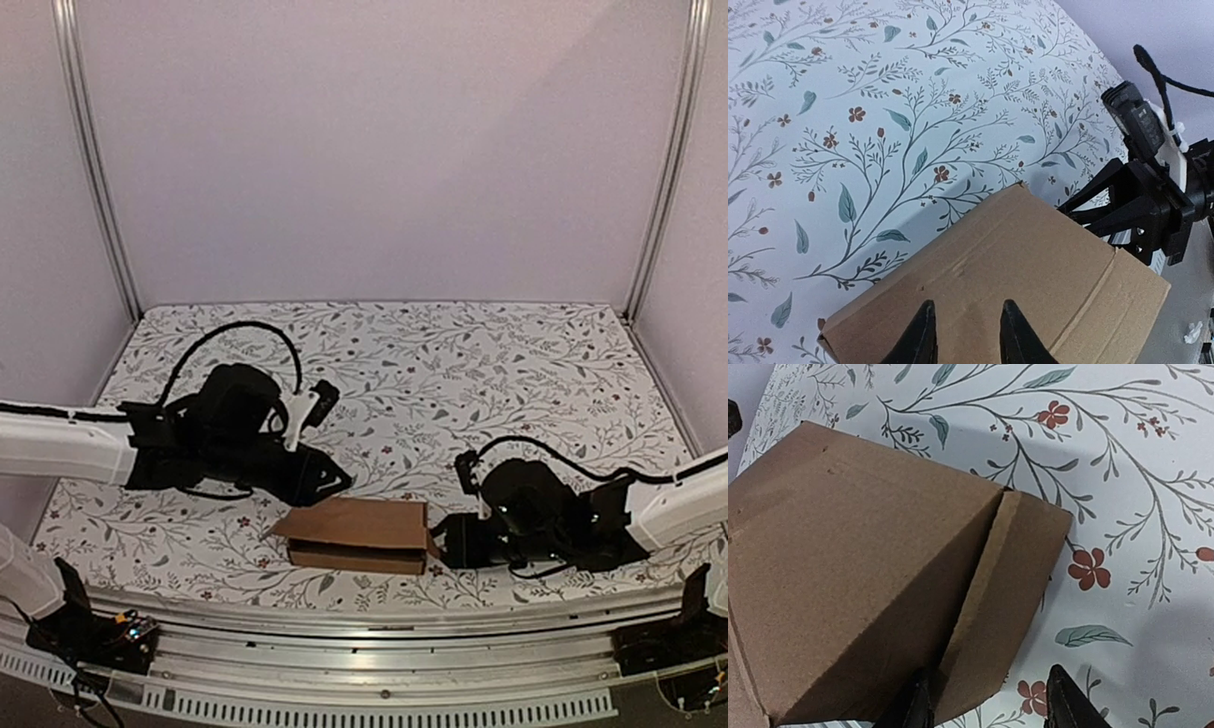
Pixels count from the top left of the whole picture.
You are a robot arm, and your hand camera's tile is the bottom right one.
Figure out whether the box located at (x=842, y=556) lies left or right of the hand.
left

